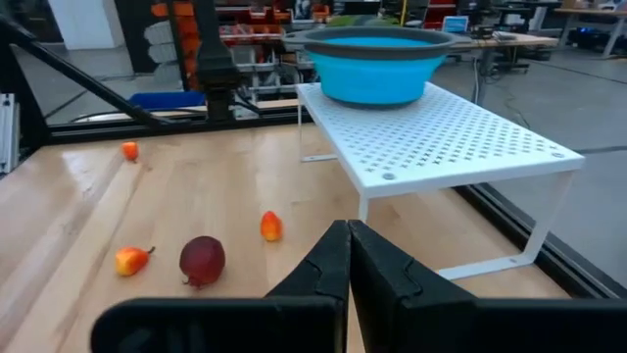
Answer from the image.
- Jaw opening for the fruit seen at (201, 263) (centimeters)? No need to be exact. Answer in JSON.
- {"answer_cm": 4}
